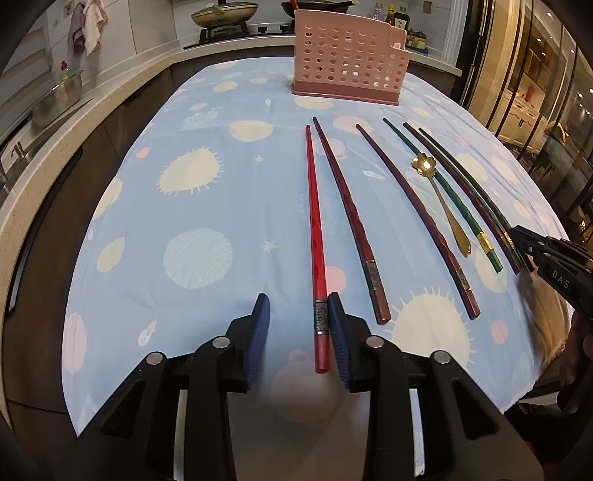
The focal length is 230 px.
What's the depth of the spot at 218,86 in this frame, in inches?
13 inches
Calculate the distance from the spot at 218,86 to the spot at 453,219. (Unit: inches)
17 inches
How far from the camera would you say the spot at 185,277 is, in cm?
13 centimetres
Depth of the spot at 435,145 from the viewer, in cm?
24 centimetres
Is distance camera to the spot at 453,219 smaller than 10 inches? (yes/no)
yes
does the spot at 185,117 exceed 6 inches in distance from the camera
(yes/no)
yes
